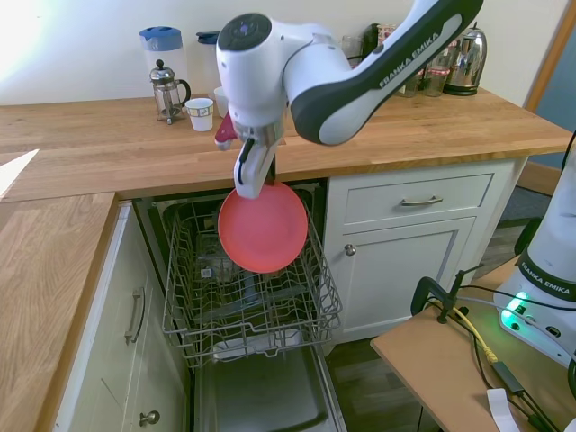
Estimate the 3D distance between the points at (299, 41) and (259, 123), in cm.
12.3
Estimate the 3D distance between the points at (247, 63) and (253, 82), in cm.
2.5
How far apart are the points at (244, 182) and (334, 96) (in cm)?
21.2
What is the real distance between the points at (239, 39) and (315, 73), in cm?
10.0
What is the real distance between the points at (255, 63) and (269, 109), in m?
0.082
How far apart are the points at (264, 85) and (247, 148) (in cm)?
11.7
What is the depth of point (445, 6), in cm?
37.5
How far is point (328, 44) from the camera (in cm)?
46.5
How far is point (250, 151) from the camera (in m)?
0.564
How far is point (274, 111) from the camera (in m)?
0.517
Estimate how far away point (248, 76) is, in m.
0.440
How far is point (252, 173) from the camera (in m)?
0.557
